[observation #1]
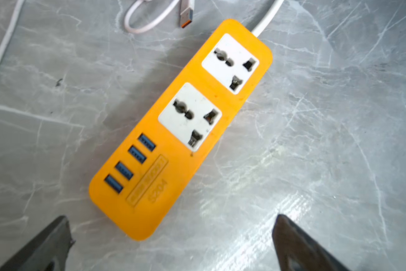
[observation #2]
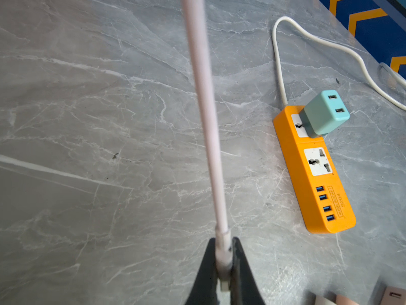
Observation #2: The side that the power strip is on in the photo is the right.
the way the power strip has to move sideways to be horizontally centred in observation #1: right.
